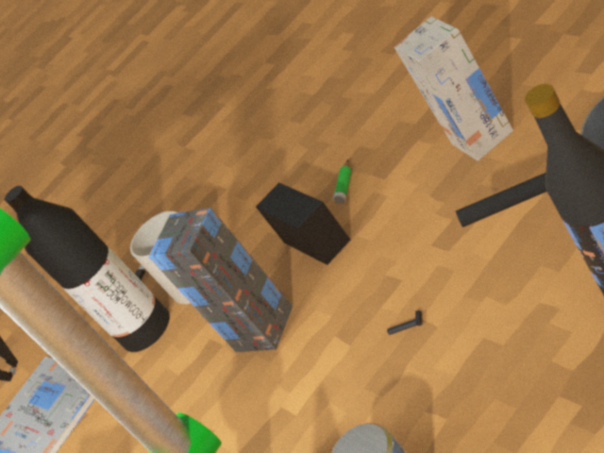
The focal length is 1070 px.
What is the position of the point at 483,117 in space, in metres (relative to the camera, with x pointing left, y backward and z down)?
(-0.252, -1.476, -0.151)

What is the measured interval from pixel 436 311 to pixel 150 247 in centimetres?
50.8

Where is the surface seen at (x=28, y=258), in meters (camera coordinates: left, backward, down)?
(0.506, -1.989, 0.059)

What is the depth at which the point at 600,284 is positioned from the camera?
1177 millimetres

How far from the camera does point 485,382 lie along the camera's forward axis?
4.024ft

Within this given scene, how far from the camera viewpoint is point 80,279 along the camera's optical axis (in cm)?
151.6

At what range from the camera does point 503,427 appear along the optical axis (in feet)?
3.840

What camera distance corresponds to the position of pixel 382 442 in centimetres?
109.8

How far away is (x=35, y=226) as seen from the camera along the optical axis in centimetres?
147.2

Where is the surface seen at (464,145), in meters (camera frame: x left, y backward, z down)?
(-0.230, -1.504, -0.114)

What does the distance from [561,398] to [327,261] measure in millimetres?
458

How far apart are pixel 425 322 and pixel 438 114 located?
1.066 feet

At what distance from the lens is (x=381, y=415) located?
1.275 meters

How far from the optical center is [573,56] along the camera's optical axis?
61.16 inches

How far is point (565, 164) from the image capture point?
1.065 metres
